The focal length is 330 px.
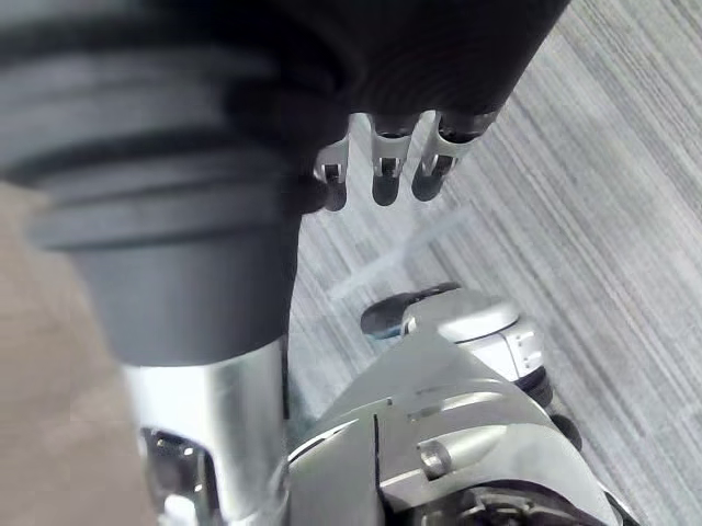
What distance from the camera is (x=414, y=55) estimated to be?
0.217ft

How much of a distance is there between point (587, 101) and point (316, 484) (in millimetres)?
707

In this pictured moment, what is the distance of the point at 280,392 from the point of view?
2.71 inches

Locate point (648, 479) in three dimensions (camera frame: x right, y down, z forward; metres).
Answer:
(0.499, 0.335, 0.530)

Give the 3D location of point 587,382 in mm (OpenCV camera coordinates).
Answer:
(403, 179, 548)

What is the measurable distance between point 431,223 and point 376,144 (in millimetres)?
455

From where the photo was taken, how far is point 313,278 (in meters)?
0.616

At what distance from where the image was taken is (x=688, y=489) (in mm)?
521

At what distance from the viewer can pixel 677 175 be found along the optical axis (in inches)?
20.83

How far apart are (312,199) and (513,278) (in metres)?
0.584

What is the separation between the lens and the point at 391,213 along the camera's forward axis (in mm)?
586

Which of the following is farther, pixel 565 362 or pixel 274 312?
pixel 565 362

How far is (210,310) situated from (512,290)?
596mm

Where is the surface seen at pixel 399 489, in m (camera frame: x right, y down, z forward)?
(0.016, 0.061, 0.094)

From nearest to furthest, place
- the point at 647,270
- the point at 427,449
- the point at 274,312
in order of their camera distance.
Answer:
the point at 274,312 < the point at 427,449 < the point at 647,270

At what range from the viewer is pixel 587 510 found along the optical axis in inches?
3.50

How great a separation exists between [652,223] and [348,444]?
0.664 m

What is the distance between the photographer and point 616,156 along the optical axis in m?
0.543

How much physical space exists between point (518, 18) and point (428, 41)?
1.8 cm

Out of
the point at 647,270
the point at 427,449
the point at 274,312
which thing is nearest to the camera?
the point at 274,312

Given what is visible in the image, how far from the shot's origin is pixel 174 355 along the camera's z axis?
0.055 metres

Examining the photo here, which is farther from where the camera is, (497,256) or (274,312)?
(497,256)
